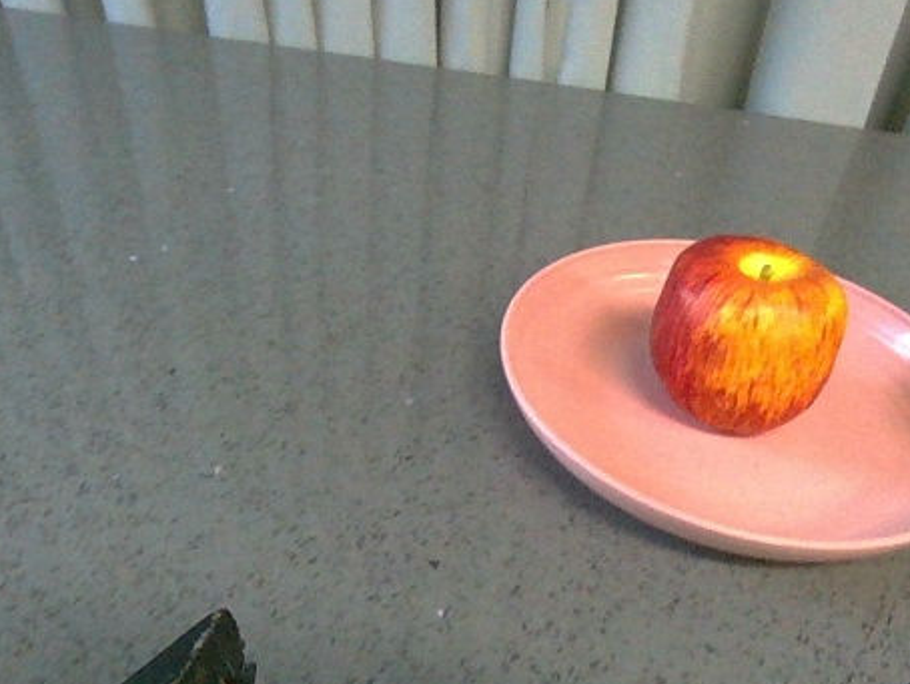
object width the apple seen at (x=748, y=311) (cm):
6.8
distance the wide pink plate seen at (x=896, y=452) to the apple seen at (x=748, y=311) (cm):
9.5
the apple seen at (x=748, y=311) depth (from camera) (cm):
27.9
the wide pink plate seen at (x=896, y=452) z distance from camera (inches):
12.5
